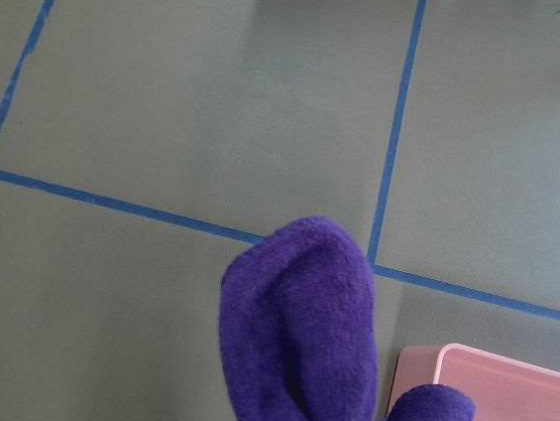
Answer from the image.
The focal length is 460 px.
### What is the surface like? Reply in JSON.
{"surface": "flat and grey", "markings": "blue lines"}

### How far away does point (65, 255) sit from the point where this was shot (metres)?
The camera is 0.446 meters from point (65, 255).

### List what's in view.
Fuzzy purple shapes, pink container, blue lines

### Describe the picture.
Fuzzy purple shapes reach in from the bottom edge over a grey surface crossed by blue lines, with part of a pink container in the lower right corner.

